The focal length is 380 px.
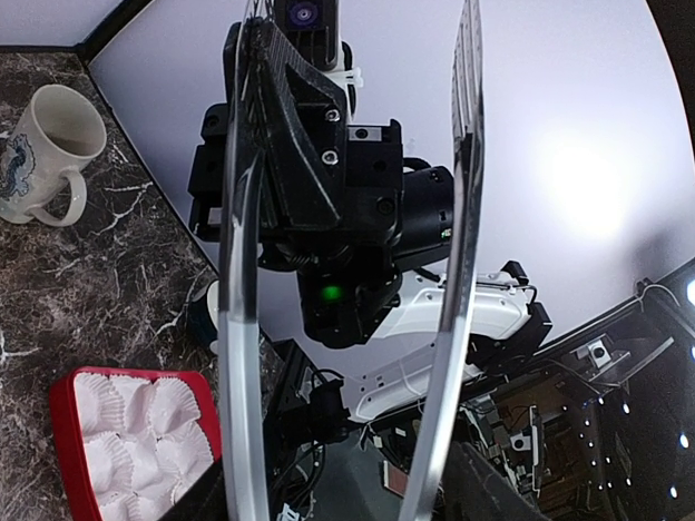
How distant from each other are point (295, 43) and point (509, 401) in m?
0.826

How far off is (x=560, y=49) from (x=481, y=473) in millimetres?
694

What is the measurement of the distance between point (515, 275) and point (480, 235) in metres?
0.260

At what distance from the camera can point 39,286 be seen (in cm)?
31.5

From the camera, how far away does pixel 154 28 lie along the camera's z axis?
1.789 feet

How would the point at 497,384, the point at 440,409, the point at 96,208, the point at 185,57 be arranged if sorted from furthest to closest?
the point at 497,384 → the point at 185,57 → the point at 96,208 → the point at 440,409

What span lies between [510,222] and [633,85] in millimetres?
368

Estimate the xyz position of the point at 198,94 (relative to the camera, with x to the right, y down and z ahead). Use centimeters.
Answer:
(-26.0, -29.3, 59.4)

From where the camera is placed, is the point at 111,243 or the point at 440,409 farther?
the point at 111,243

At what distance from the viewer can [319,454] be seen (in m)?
0.613

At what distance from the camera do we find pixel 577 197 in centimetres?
61.6

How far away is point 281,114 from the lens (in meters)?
0.109

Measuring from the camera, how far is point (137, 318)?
0.434m

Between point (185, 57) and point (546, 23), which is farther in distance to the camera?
point (185, 57)

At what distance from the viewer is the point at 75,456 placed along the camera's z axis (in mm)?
237

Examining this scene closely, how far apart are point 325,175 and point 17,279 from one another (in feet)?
1.213

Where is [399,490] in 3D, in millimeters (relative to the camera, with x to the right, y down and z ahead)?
(132, 574, 833)

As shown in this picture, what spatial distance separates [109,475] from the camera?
0.289 m

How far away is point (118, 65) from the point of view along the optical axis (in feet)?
1.873

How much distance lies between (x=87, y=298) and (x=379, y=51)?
0.549 m

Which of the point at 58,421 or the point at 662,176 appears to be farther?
the point at 662,176

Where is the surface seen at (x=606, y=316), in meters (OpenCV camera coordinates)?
(0.566, 0.121, 0.699)

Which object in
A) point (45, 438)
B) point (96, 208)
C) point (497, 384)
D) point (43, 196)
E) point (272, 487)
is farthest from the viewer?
point (497, 384)
